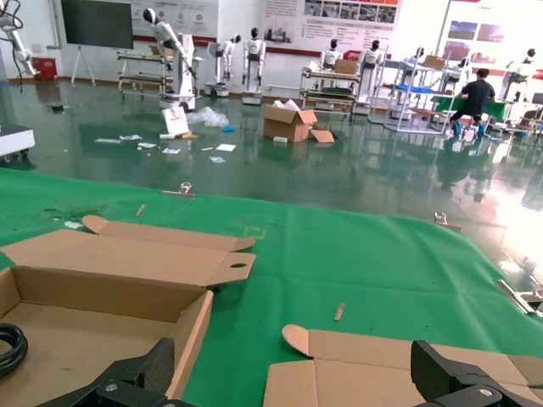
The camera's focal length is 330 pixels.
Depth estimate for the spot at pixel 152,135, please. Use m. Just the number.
4.03
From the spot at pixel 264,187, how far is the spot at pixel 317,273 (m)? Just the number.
2.50
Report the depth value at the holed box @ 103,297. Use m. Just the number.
0.40
